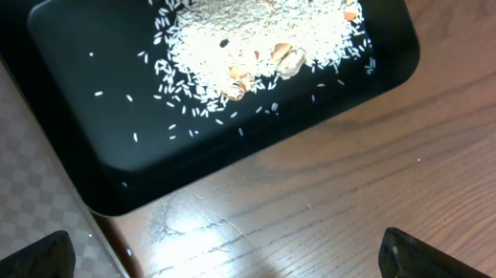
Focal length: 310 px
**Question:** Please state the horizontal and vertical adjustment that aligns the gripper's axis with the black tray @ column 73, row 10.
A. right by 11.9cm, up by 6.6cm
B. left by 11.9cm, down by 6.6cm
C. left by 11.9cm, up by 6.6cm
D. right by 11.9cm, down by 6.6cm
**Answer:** C

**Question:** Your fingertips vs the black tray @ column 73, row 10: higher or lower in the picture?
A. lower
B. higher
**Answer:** A

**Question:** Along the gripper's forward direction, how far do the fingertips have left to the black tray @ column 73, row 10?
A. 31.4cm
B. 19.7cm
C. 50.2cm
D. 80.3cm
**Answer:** B

